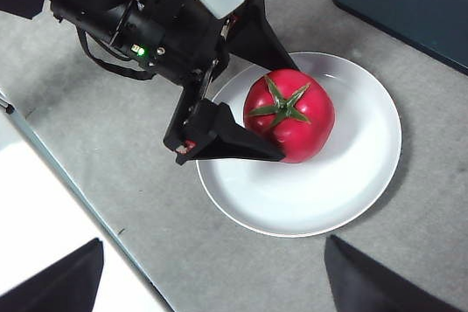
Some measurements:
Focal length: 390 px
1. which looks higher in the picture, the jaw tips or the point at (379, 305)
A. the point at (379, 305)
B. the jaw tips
B
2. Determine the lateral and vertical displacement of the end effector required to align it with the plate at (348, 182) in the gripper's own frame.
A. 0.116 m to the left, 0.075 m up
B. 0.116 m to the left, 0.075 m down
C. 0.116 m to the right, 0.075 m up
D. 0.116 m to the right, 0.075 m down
D
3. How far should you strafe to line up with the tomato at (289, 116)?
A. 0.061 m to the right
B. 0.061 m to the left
A
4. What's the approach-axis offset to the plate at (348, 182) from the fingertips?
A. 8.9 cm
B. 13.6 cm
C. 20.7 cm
C
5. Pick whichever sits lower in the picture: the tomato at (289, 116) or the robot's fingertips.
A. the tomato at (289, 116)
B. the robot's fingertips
B
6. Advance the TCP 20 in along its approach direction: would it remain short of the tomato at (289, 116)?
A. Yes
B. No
B
